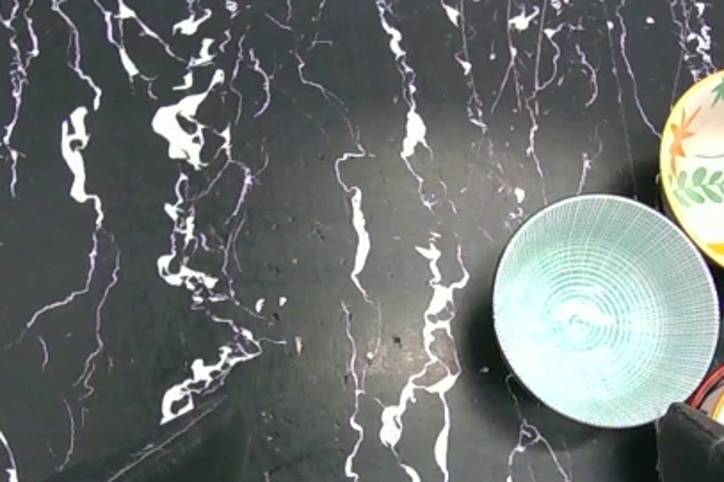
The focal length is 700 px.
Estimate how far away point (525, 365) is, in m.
0.329
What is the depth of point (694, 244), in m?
0.346
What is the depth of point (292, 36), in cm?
39.0
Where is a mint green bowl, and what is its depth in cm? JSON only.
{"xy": [603, 299], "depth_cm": 35.8}
